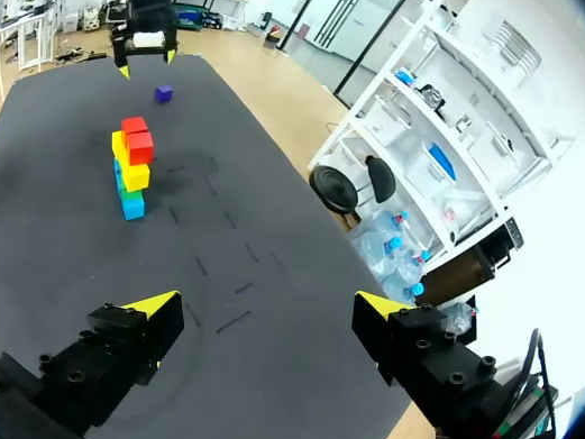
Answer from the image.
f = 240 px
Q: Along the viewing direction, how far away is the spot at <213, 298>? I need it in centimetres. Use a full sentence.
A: The z-distance from the camera to the spot at <213, 298> is 30 centimetres.
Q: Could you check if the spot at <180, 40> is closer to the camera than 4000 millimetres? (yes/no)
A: yes
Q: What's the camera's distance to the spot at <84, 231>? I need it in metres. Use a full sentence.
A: The spot at <84, 231> sits 0.24 metres from the camera.
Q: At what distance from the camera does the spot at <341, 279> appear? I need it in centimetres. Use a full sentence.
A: The depth of the spot at <341, 279> is 43 centimetres.
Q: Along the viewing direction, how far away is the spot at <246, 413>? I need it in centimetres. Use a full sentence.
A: From the viewpoint of this photo, the spot at <246, 413> is 23 centimetres away.
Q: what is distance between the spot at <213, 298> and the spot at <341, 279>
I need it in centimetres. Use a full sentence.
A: The actual distance between the spot at <213, 298> and the spot at <341, 279> is close to 24 centimetres.
